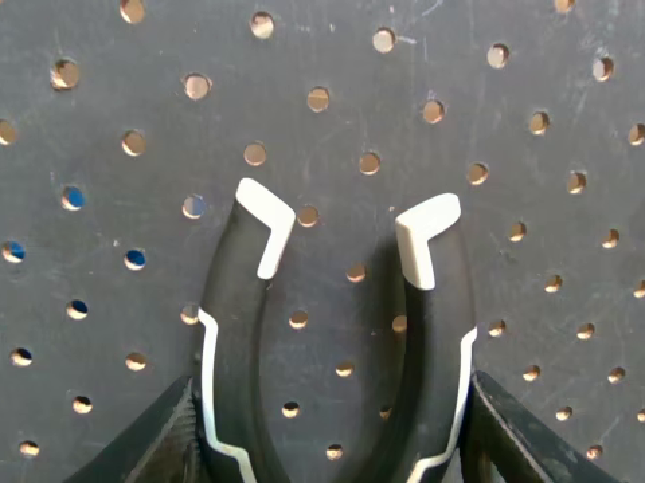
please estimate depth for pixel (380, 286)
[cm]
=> 10.8 centimeters
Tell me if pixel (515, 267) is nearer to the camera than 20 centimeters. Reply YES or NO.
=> YES
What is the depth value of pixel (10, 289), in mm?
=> 98 millimeters
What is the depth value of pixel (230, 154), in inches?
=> 3.8 inches
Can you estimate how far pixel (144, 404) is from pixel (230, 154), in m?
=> 0.066 meters
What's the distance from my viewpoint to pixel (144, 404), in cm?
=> 10.9 centimeters
